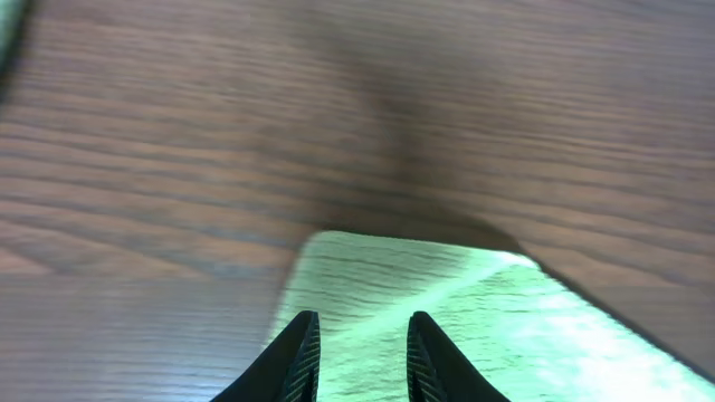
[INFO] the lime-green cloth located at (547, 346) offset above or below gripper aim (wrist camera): 8.2 centimeters down
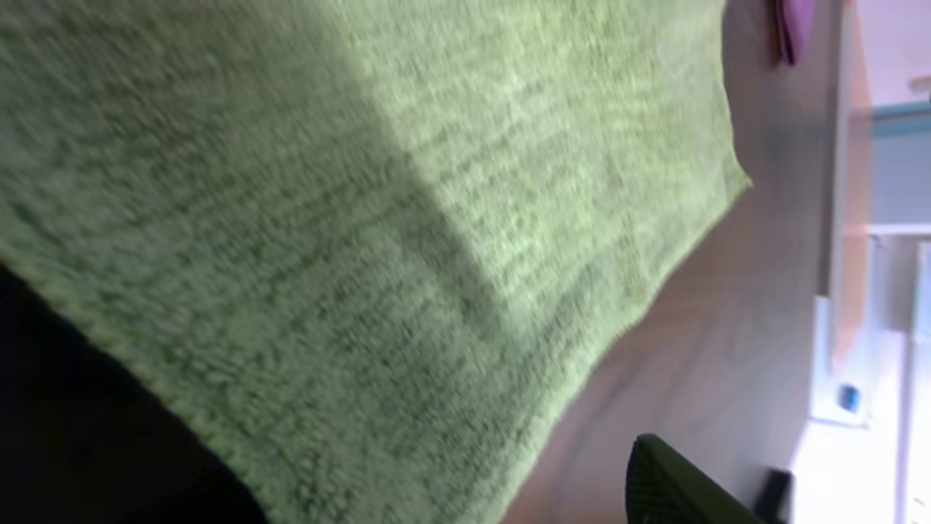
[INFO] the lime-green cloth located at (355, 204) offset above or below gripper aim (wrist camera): 4.3 centimeters up
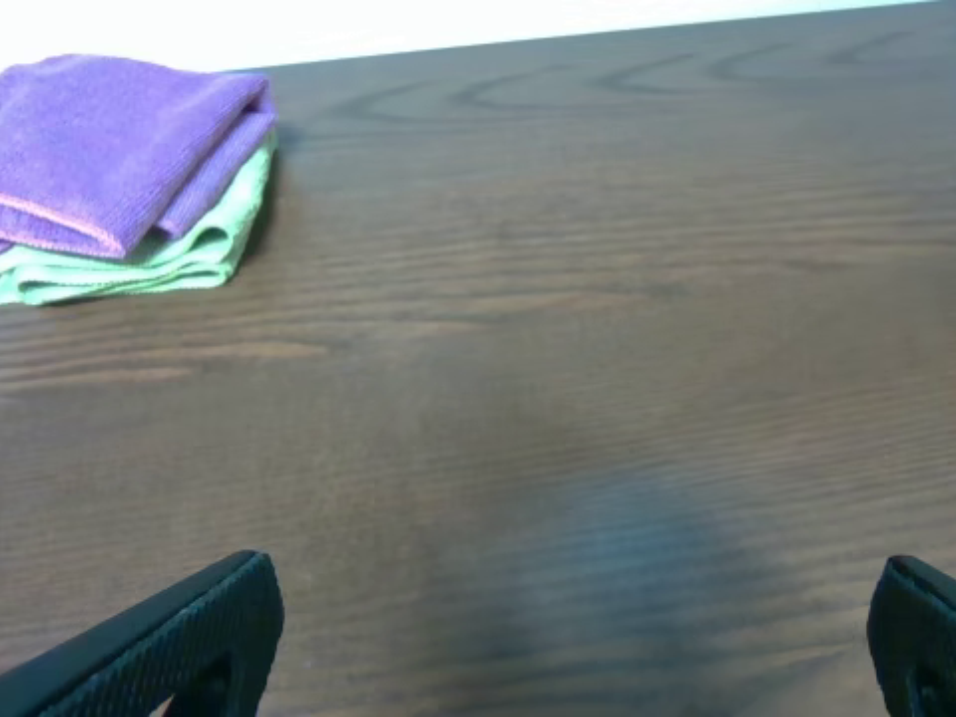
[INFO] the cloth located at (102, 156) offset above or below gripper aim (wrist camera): 2.2 centimeters up
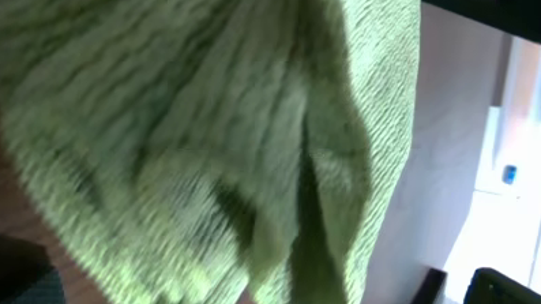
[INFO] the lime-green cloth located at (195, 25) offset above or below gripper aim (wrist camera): 5.0 centimeters up
